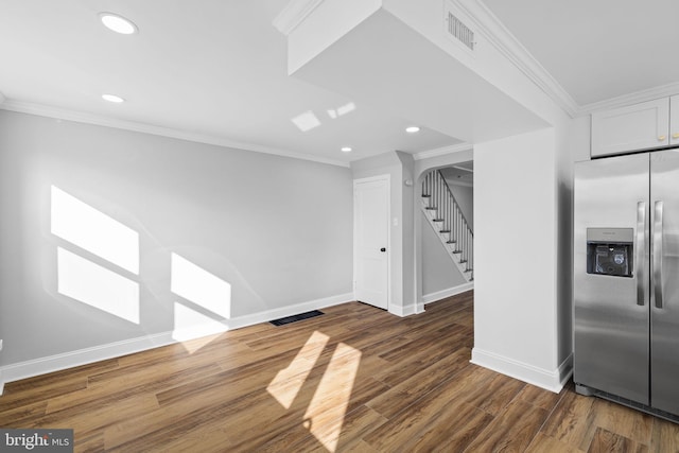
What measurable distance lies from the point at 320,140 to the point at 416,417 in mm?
3206

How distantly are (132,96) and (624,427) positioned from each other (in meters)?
4.60

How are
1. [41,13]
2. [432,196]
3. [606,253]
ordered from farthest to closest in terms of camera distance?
[432,196]
[606,253]
[41,13]

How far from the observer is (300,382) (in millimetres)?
2723

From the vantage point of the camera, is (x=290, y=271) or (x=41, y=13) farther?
(x=290, y=271)

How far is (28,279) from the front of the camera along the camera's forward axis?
111 inches

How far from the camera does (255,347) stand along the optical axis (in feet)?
11.5

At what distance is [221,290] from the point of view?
396 centimetres

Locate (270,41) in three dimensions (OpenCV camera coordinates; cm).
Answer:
(-42, -113, 183)

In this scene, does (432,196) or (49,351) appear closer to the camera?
(49,351)

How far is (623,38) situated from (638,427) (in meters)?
2.56

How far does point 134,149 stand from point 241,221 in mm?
1464

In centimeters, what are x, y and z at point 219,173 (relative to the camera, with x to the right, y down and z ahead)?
(-159, -70, 394)

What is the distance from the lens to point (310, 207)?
15.9 feet

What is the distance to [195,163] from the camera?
375 cm

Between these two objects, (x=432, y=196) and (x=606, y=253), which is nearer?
(x=606, y=253)

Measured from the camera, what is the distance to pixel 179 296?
144 inches

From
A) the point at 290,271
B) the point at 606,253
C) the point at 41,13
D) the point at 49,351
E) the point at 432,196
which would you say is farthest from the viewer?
the point at 432,196

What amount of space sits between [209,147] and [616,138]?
14.1 ft

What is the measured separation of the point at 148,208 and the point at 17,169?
3.54 feet

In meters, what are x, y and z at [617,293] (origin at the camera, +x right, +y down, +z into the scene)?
(2.15, 0.52, 2.30)

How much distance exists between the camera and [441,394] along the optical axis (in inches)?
98.9

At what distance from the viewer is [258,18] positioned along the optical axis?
1.62m
